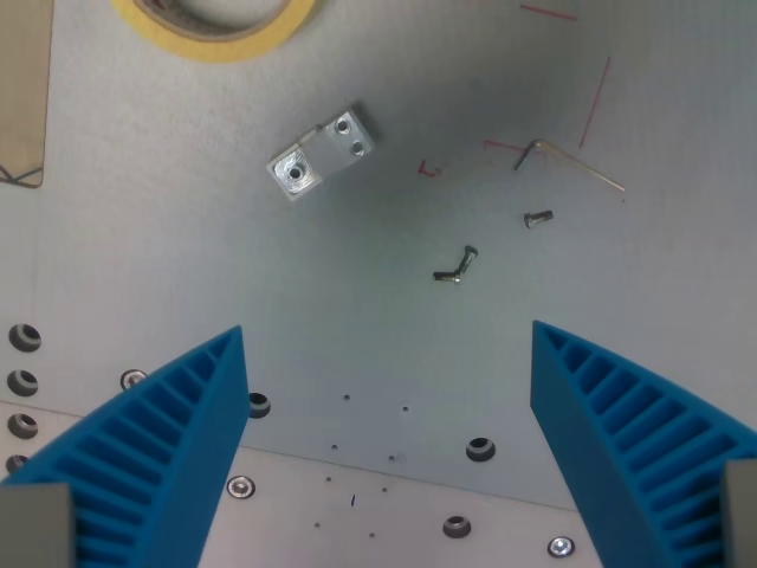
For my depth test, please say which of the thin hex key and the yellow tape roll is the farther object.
The thin hex key.

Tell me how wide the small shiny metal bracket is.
0.023 m.

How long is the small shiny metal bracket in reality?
0.053 m.

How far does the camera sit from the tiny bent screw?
0.390 m.

